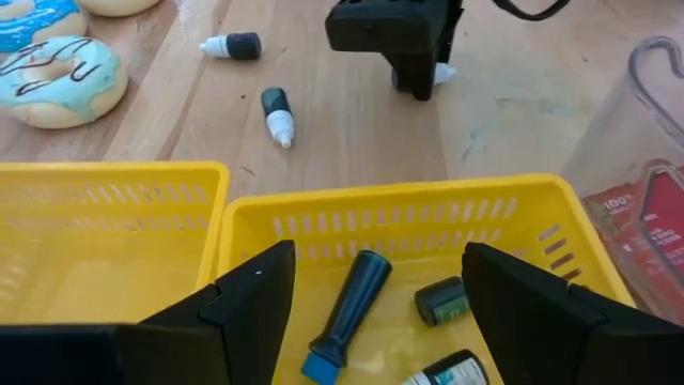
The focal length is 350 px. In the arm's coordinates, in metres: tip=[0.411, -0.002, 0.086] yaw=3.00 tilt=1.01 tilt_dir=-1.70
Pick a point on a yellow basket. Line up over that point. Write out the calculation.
Yellow basket: pixel (257, 209)
Where the gripper would land: (369, 328)
Offset right in the picture ≈ -0.049 m
Offset up in the picture ≈ 0.035 m
Picture right, in the arm's axes = (cos(yaw), sin(yaw)) = (cos(3.00), sin(3.00)) = (-0.990, 0.141)
Picture up, in the arm's axes = (-sin(yaw), cos(yaw)) = (-0.141, -0.990)
Move = offset right × picture right + offset up × picture up = -0.049 × (-0.990, 0.141) + 0.035 × (-0.141, -0.990) = (0.044, -0.042) m
Goal = tip + move = (0.411, -0.002) + (0.044, -0.042) = (0.455, -0.044) m
Length of the move = √(0.044² + (-0.042)²) = 0.061 m
Lined up before the move (within 0.02 m)? 0.061 ≥ 0.02, so no
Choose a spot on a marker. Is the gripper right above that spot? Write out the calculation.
Marker: pixel (347, 305)
Where the gripper would land: (369, 328)
Offset right in the picture ≈ -0.010 m
Offset up in the picture ≈ 0.008 m
Picture right, in the arm's axes = (cos(yaw), sin(yaw)) = (cos(3.00), sin(3.00)) = (-0.990, 0.141)
Picture up, in the arm's axes = (-sin(yaw), cos(yaw)) = (-0.141, -0.990)
Move = offset right × picture right + offset up × picture up = -0.010 × (-0.990, 0.141) + 0.008 × (-0.141, -0.990) = (0.009, -0.009) m
Goal = tip + move = (0.411, -0.002) + (0.009, -0.009) = (0.420, -0.011) m
Length of the move = √(0.009² + (-0.009)²) = 0.013 m
Lined up (within 0.02 m)? 0.013 < 0.02, so yes
